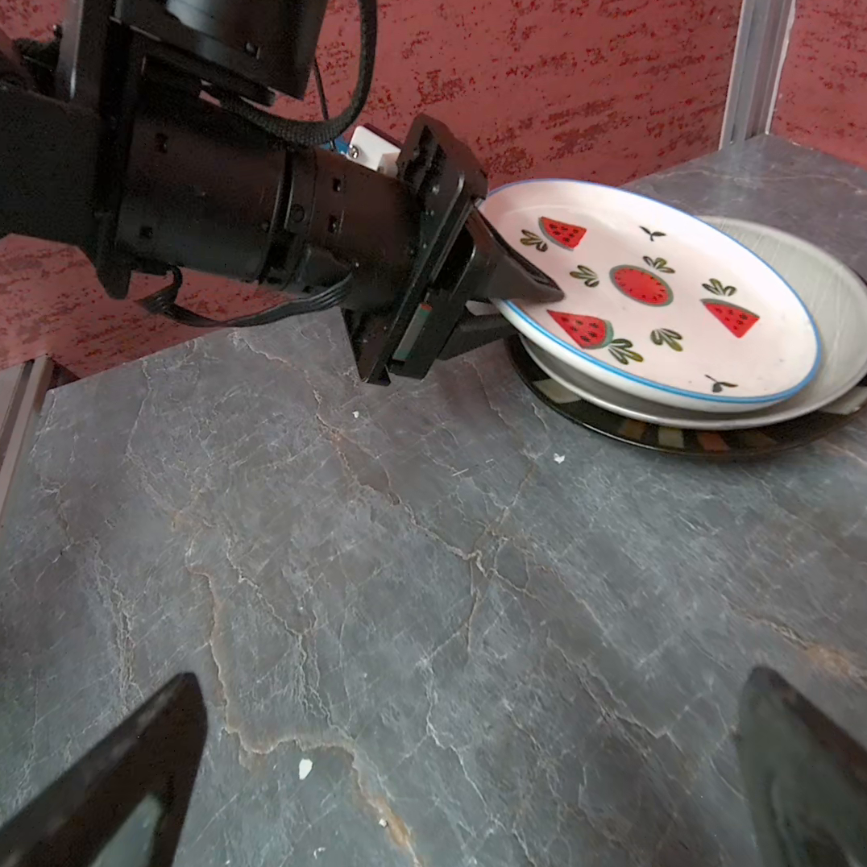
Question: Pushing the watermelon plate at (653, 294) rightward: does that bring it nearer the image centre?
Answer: no

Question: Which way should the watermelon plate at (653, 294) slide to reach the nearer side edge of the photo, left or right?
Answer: right

